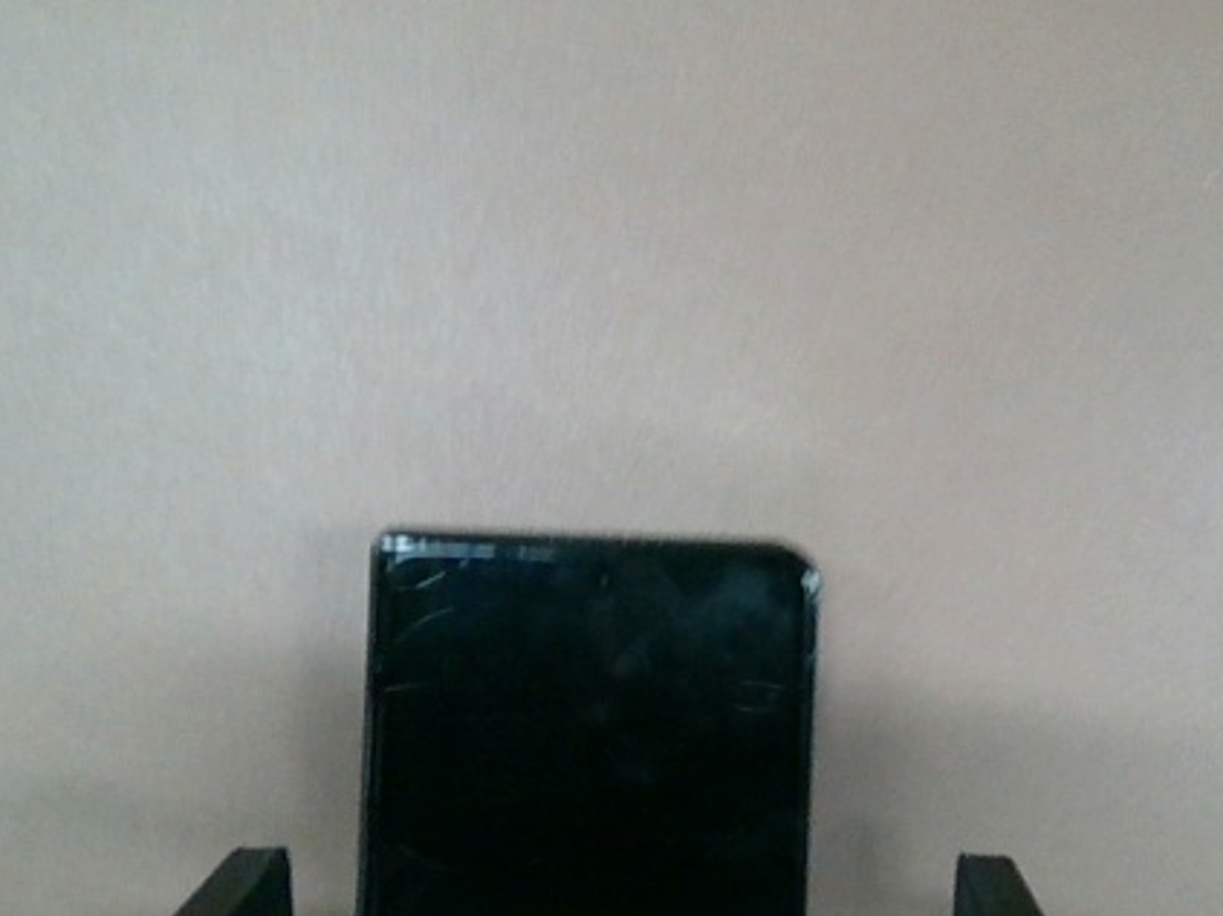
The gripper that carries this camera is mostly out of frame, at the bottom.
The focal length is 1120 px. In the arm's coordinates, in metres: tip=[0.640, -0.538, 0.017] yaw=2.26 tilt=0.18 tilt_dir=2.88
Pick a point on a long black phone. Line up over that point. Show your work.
Long black phone: pixel (588, 804)
Going straight down, the gripper lands at: (626, 878)
Gap right in the picture ≈ -0.006 m
Gap up in the picture ≈ 0.011 m
Picture right, in the arm's axes = (cos(yaw), sin(yaw)) = (cos(2.26), sin(2.26)) = (-0.636, 0.772)
Picture up, in the arm's axes = (-sin(yaw), cos(yaw)) = (-0.772, -0.636)
Move = gap right × picture right + gap up × picture up = -0.006 × (-0.636, 0.772) + 0.011 × (-0.772, -0.636) = (-0.005, -0.012) m
Target = tip + move = (0.640, -0.538) + (-0.005, -0.012) = (0.635, -0.550) m
Distance to move = √((-0.005)² + (-0.012)²) = 0.013 m
Lined up before moving (within 0.02 m)? 0.013 < 0.02, so yes
